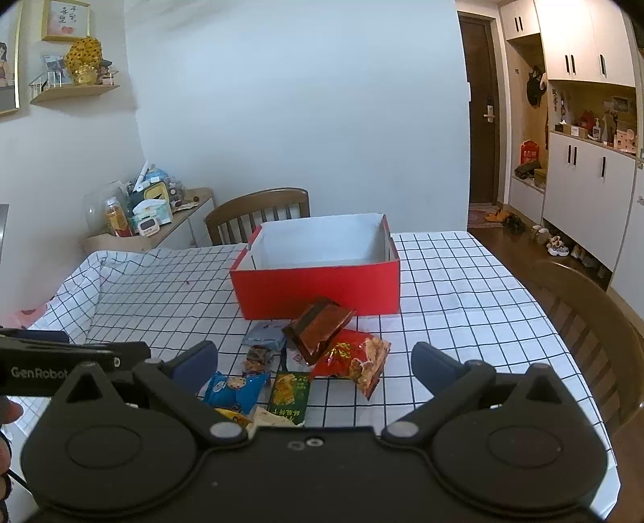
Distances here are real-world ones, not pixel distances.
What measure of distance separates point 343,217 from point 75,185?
3.324ft

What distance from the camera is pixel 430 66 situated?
1.030 meters

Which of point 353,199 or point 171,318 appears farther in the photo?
point 353,199

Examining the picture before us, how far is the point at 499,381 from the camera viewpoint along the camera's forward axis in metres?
0.075

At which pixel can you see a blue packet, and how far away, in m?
(234, 388), 0.356 m

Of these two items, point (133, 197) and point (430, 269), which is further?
point (133, 197)

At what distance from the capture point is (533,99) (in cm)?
199.7

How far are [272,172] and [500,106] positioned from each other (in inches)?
101.08

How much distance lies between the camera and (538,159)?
7.576 feet

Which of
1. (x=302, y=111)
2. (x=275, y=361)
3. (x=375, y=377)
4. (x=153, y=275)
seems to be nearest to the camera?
(x=375, y=377)

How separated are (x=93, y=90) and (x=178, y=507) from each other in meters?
1.370

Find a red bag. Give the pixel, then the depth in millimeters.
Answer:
(356, 358), 357 millimeters

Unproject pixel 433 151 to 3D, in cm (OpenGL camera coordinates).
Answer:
(54.5, 57.5, -124.4)

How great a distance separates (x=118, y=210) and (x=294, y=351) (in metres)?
0.856

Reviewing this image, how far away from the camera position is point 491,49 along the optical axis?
6.471 feet

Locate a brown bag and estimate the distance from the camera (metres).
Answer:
(320, 328), 0.425 metres

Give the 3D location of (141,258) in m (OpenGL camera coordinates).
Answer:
(-0.552, 0.051, -0.831)

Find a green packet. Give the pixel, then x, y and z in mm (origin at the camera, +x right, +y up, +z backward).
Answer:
(291, 392), at (-33, -153, -365)

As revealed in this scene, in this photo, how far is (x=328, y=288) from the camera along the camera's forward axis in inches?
18.86

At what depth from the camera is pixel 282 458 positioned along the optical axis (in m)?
0.049

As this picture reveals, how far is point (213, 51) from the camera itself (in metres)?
1.030

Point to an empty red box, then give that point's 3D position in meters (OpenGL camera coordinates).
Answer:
(318,288), at (0.003, -0.023, -0.481)
